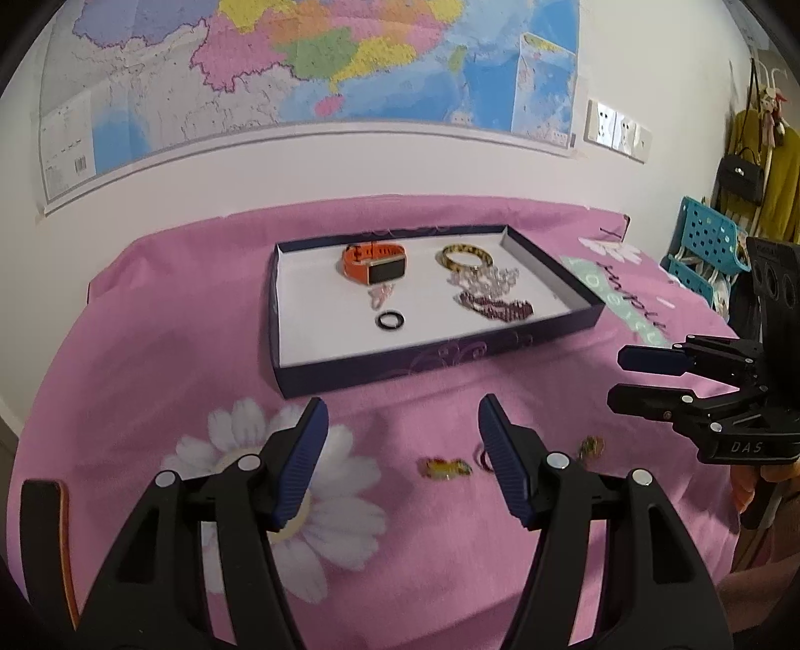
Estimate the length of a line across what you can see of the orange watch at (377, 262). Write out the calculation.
Real size ~ 6.8 cm
Opposite edges: (340, 268), (406, 258)
Size in the image = sqrt((406 - 340)**2 + (268 - 258)**2) = 67 px
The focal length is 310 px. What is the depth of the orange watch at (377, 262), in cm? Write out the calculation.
Depth = focal length * real size / size in the image = 310 * 6.8 / 67 = 31.5 cm
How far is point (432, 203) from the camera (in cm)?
42.5
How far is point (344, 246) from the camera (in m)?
0.335
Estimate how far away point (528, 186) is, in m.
0.469
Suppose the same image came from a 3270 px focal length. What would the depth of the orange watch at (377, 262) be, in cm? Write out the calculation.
Depth = focal length * real size / size in the image = 3270 * 6.8 / 67 = 331.9 cm
